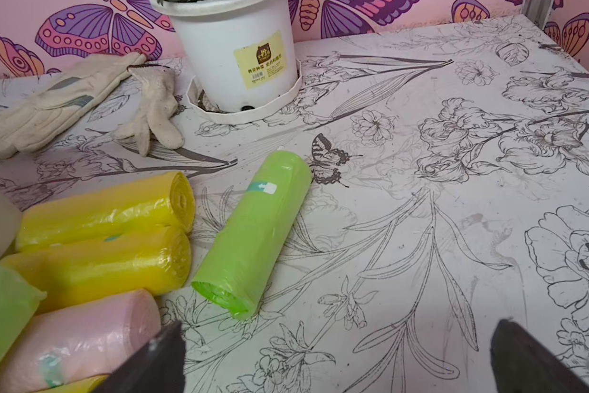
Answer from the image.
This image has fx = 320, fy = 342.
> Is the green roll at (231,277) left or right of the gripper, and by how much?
left 7.7 centimeters
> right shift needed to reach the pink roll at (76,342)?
nope
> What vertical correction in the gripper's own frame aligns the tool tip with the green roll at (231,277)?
down 8.0 centimeters
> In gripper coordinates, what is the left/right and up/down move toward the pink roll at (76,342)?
left 16.9 centimeters / down 10.0 centimeters
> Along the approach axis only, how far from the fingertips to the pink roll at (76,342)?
about 7.1 centimeters
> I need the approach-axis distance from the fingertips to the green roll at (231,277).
about 10.4 centimeters
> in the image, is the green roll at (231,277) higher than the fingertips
yep
